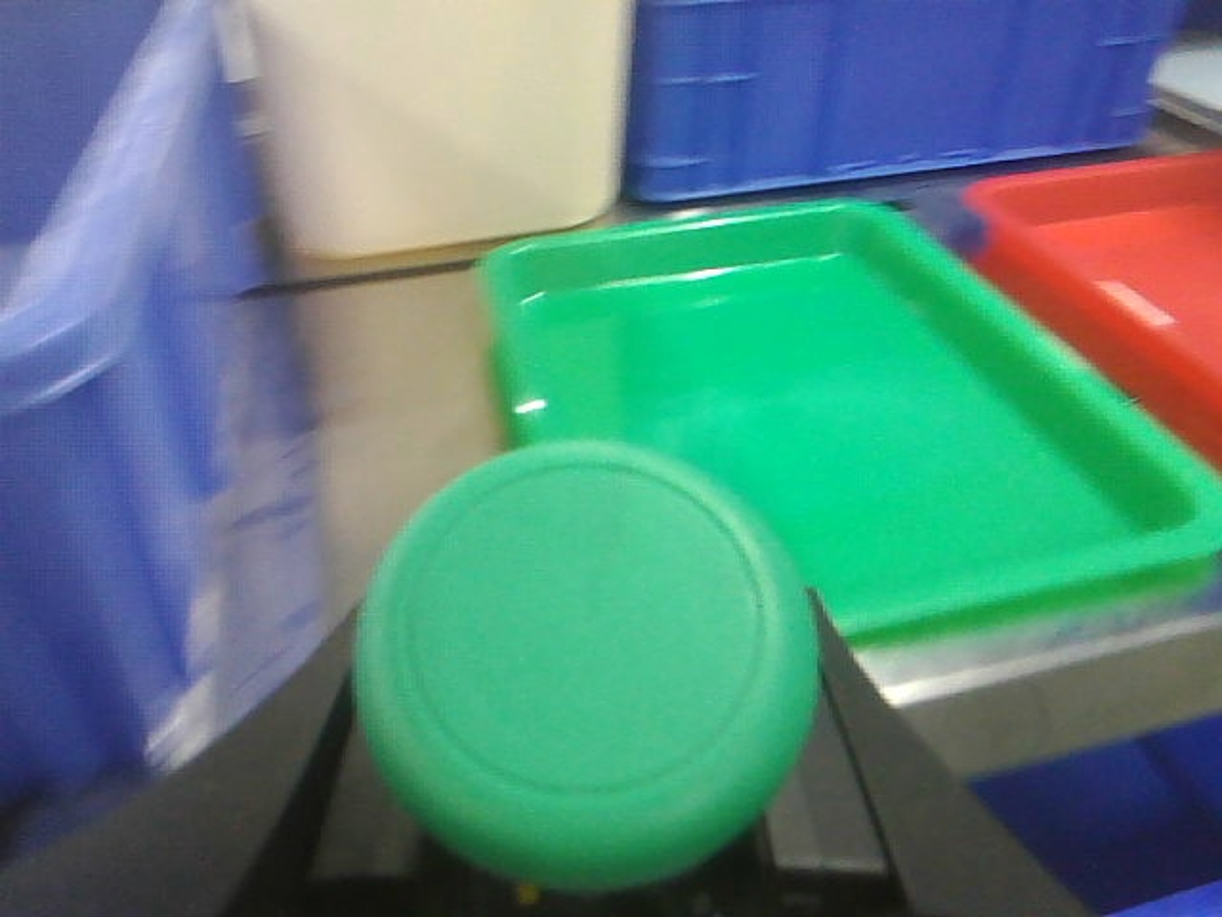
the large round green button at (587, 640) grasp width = 37 mm
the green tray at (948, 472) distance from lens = 429 mm
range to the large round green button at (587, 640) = 76 mm
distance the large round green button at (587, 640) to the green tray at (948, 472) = 389 mm
